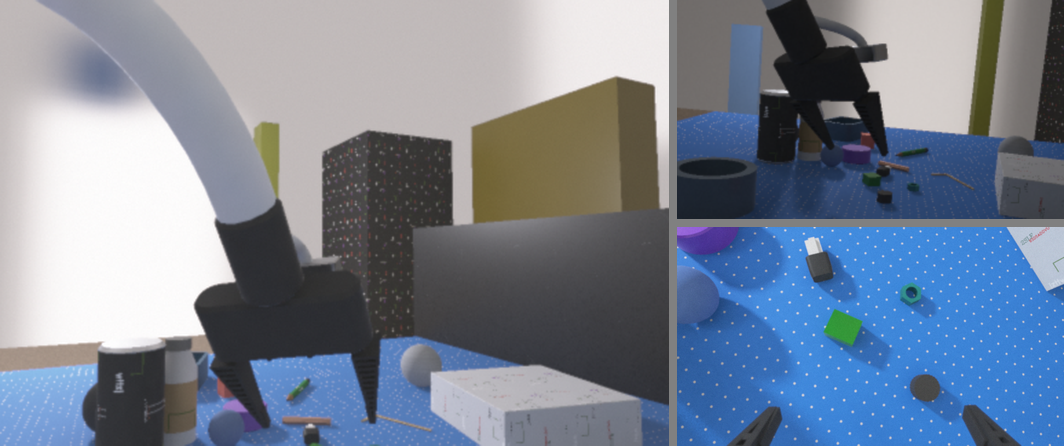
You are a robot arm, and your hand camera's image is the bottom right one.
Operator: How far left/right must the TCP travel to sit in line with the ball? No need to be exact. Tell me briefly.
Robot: 4 in to the left.
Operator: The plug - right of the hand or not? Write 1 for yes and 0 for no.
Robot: 0
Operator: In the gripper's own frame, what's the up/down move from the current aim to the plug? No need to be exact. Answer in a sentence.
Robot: Shift 3 in up to line up.
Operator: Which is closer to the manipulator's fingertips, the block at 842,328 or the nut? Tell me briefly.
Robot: The nearer one: the block.
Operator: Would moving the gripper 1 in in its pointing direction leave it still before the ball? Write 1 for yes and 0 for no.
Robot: 1
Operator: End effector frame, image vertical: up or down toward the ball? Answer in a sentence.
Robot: It's up.
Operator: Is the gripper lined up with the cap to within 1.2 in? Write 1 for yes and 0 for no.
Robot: 0
